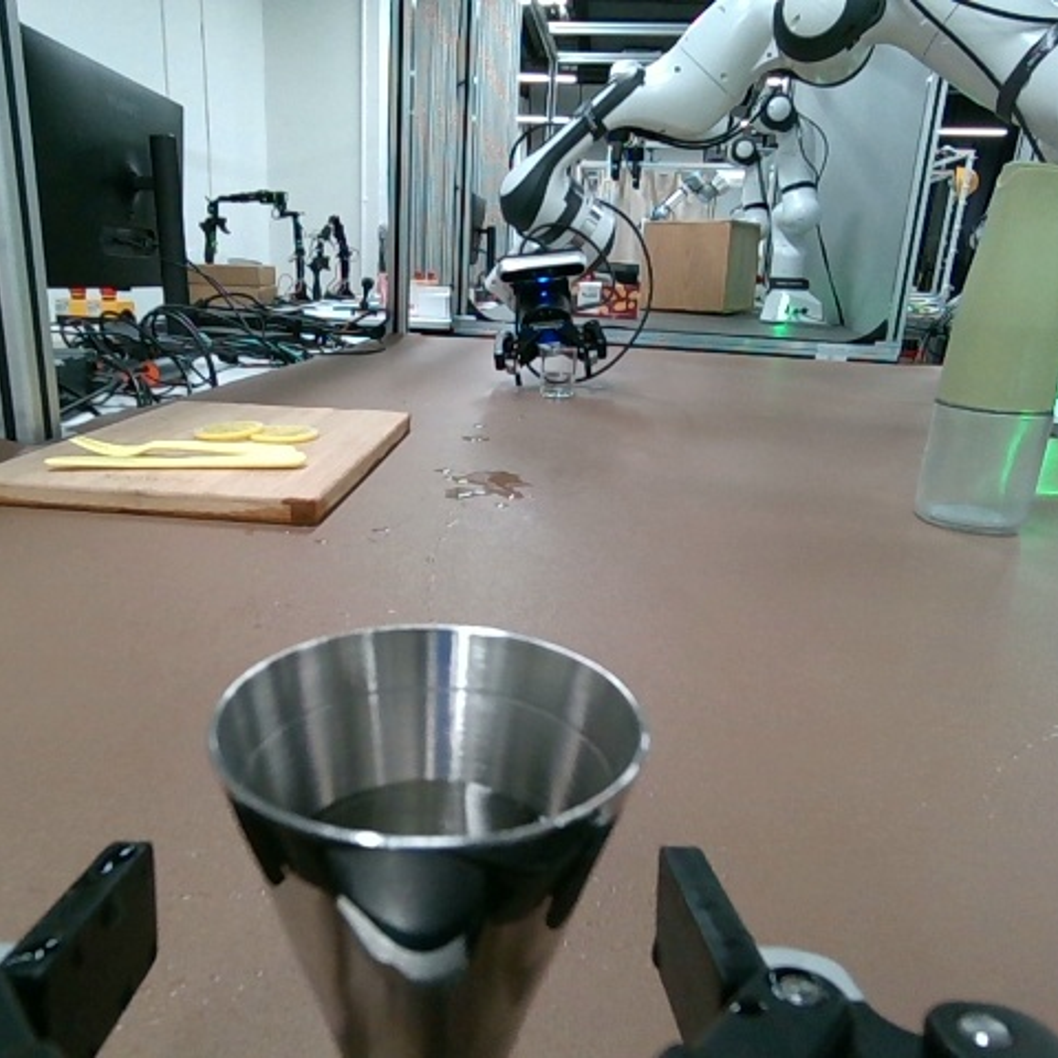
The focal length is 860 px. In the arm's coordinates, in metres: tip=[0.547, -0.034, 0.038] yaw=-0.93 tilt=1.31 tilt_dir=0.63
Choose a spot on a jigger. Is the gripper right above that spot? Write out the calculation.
Jigger: pixel (428, 776)
Going straight down, the gripper lands at: (411, 1056)
Gap right in the image ≈ 0.005 m
Gap up in the image ≈ -0.035 m (measured in the arm's xy plane; from this camera angle, the point appears above the landing spot)
Image right, in the arm's axes = (cos(yaw), sin(yaw)) = (cos(-0.93), sin(-0.93)) = (0.598, -0.802)
Image up, in the arm's axes = (-sin(yaw), cos(yaw)) = (0.802, 0.598)
Move = gap right · image right + gap up · image up = 0.005 · (0.598, -0.802) + (-0.035) · (0.802, 0.598) = (-0.025, -0.025) m
Goal = tip + move = (0.547, -0.034) + (-0.025, -0.025) = (0.522, -0.059) m
Length of the move = √((-0.025)² + (-0.025)²) = 0.035 m
Lined up (within 0.02 m)? 0.035 ≥ 0.02, so no
